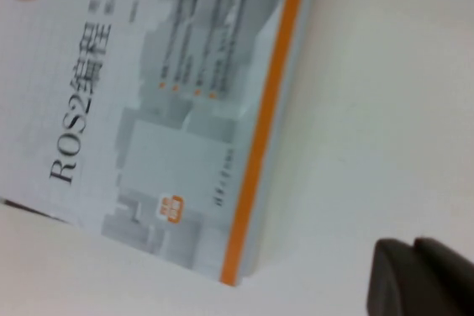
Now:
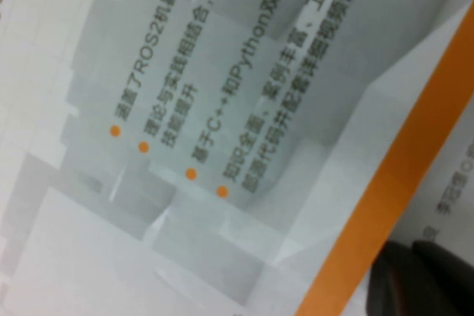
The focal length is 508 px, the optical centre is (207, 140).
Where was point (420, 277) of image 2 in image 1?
on the gripper
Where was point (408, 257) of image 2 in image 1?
on the gripper
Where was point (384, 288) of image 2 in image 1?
on the gripper
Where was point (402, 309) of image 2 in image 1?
on the gripper
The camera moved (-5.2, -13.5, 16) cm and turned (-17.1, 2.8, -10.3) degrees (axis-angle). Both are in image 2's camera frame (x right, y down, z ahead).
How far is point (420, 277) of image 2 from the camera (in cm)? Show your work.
Same point in image 1: it moves with the camera, so can't triangulate
Depth by eye ≈ 9.5 cm
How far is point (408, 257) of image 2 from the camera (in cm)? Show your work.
Same point in image 1: it moves with the camera, so can't triangulate
Depth by eye ≈ 10.4 cm
